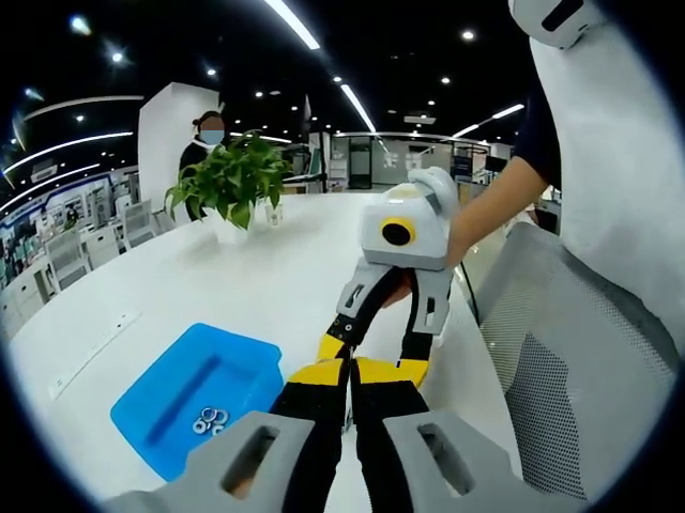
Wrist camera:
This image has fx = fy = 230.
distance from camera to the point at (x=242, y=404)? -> 0.173 meters
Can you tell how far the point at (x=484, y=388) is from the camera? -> 0.180 meters
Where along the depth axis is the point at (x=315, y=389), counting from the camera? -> 0.078 meters
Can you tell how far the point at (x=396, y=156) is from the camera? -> 5.200 meters
